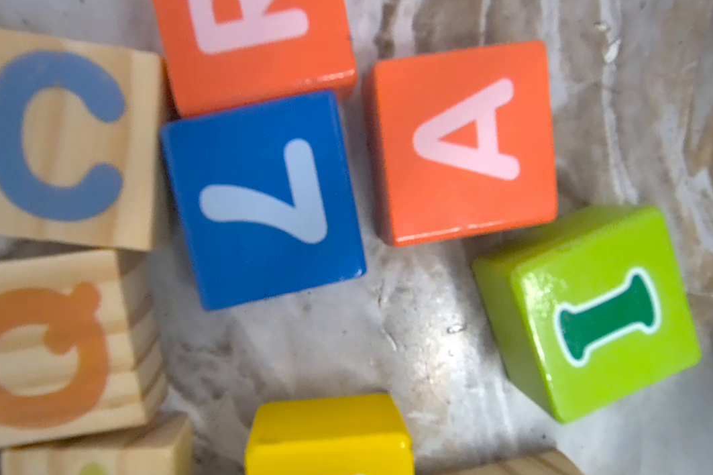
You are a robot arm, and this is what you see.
Would you mind estimating how wide the blue block is? Tell me briefly.

2.9 centimeters, roughly.

How far back from the lens is the blue block? Tell me briefly.

7.5 centimeters or so.

